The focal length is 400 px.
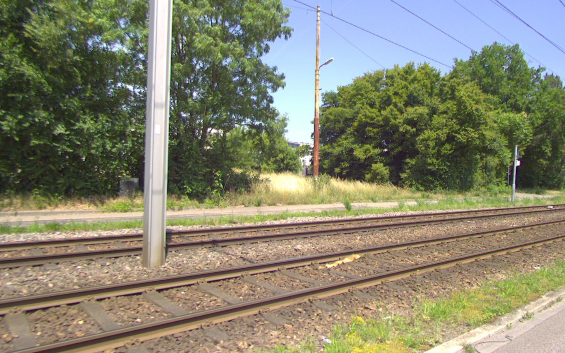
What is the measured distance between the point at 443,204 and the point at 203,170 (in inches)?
450

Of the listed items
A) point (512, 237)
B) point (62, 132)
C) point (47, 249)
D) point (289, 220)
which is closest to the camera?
point (47, 249)

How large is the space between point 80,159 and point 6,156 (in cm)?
230

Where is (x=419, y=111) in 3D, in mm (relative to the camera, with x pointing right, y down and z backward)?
(11126, -5067, -32734)

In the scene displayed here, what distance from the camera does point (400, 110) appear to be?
111 ft

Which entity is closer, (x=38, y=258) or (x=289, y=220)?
(x=38, y=258)

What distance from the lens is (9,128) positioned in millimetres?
12641

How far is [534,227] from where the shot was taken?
13.1 metres

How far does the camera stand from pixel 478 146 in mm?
40535

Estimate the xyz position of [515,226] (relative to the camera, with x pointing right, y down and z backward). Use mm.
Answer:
(7230, 1504, -12392)

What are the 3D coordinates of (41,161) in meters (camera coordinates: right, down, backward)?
(-8.82, -0.53, -14.87)

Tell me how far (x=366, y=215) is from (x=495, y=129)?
30.3 meters

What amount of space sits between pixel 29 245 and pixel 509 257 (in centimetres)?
906

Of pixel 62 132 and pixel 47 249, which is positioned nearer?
pixel 47 249

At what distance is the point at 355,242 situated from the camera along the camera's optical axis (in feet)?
29.5

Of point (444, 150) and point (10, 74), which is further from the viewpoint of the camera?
point (444, 150)

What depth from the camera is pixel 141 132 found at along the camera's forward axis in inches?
646

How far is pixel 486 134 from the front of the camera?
3300 centimetres

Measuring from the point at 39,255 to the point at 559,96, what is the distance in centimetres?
5613

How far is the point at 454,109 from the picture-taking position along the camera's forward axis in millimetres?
33290

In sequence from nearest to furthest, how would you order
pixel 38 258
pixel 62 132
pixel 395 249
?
pixel 38 258 < pixel 395 249 < pixel 62 132

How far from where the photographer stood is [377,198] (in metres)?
25.4

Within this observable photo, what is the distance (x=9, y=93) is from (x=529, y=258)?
14.6 metres
